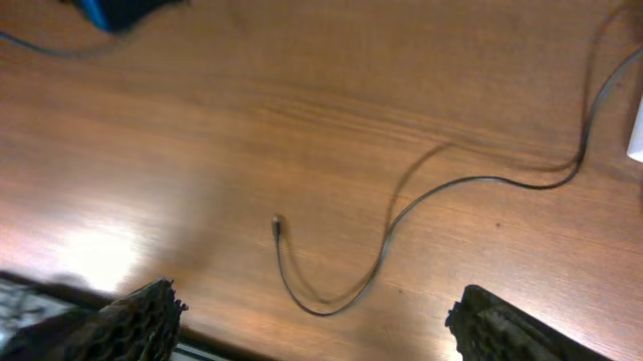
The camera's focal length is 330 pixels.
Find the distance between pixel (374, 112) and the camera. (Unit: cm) Estimated at 40.5 centimeters.
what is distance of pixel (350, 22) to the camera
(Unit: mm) Roughly 413 millimeters.
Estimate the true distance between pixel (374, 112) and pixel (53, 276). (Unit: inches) approx 20.7 inches
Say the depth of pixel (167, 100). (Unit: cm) Somewhere near 45.8 centimeters.
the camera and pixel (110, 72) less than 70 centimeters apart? Yes.
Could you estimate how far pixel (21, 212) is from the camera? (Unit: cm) Maybe 49.8 centimeters.
